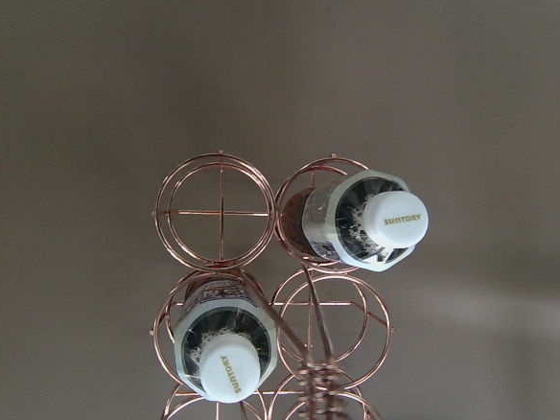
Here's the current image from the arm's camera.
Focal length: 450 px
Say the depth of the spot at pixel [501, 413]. Along the camera's viewing axis, the spot at pixel [501, 413] is 0.547m out.
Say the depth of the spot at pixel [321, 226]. Along the camera's viewing axis, the spot at pixel [321, 226] is 0.306m out.
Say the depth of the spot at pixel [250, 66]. Along the camera's viewing axis, the spot at pixel [250, 66] is 0.505m out.
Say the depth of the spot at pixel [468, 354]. Along the camera's viewing axis, the spot at pixel [468, 354] is 0.542m out.
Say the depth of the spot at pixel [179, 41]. Along the camera's viewing axis, the spot at pixel [179, 41] is 0.493m out.
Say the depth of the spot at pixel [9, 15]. Along the camera's viewing axis, the spot at pixel [9, 15] is 0.467m out.
